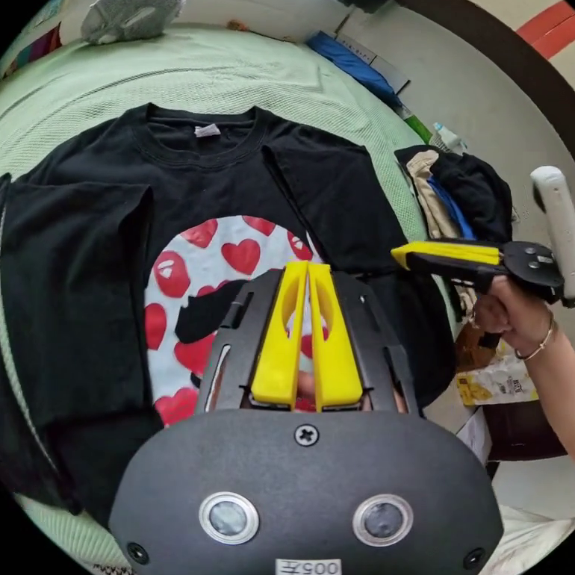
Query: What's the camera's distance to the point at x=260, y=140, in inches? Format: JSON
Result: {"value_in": 11.2}
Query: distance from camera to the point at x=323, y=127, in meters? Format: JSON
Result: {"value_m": 0.373}
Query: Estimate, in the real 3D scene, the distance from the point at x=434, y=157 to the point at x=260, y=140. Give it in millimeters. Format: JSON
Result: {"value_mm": 385}
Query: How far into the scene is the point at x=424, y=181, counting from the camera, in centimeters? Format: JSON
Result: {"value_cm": 36.3}
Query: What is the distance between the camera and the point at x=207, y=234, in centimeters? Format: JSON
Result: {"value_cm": 21.6}
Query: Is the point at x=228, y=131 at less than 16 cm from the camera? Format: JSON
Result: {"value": false}
